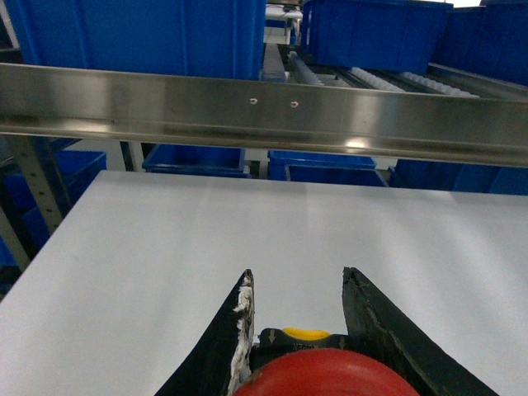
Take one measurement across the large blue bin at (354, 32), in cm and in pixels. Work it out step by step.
Physical span ≈ 37.9 cm
Edges: (302, 29), (437, 38)
Span in pixels = √((437 − 302)² + (38 − 29)²) = 135 px
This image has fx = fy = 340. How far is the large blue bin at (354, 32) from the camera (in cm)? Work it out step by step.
Distance = focal length × physical span ÷ span in pixels = 340 × 37.9 ÷ 135 = 95.5 cm
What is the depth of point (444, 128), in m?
0.49
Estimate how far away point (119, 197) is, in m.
0.52
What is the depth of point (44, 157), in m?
0.70
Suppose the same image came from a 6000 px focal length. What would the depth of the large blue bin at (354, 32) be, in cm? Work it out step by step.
Distance = focal length × physical span ÷ span in pixels = 6000 × 37.9 ÷ 135 = 1684.4 cm
